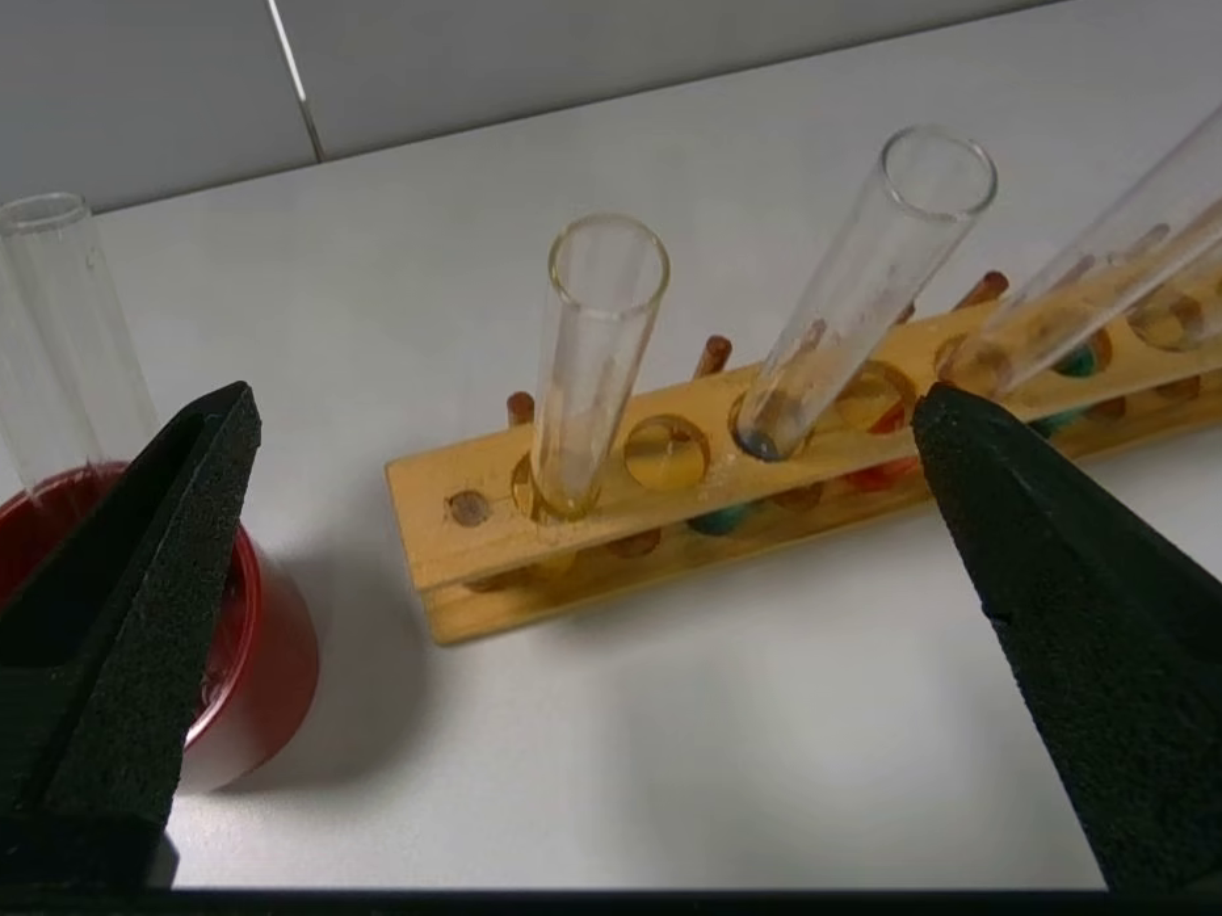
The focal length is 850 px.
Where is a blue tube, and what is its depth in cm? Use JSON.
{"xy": [847, 299], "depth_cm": 15.2}
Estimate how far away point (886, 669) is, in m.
0.282
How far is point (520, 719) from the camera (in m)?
0.278
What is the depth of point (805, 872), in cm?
25.8
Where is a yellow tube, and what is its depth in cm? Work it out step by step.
Position in the image: (600, 352)
Endpoints: (542, 361), (639, 370)
Size in pixels = √((639 − 542)² + (370 − 361)²) = 97 px
True size ≈ 1.8 cm
Depth = focal length × true size / size in pixels = 850 × 1.8 / 97 = 15.8 cm
